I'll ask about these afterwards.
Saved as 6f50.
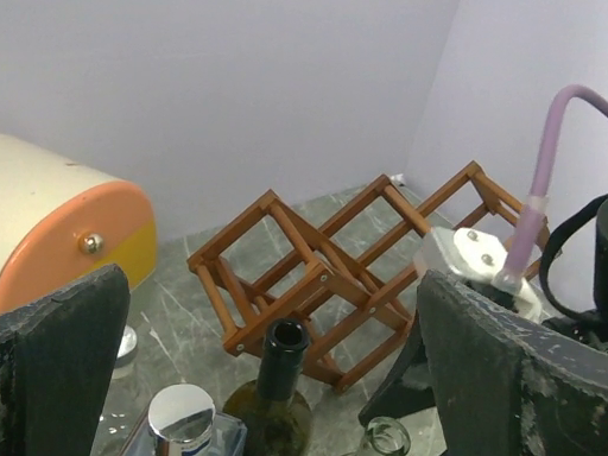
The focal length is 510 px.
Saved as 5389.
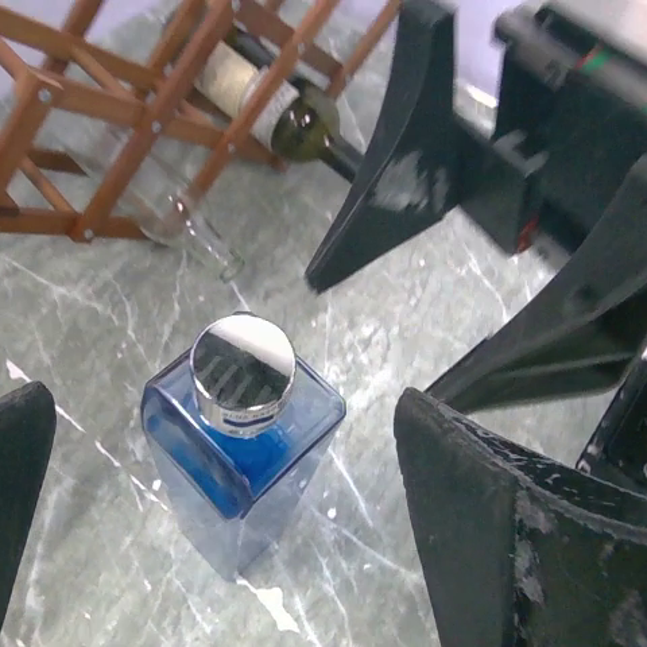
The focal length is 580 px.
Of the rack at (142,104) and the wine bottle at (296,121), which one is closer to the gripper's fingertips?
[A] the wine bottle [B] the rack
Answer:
[B] the rack
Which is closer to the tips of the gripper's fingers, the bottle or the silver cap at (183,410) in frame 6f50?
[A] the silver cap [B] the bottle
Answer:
[A] the silver cap
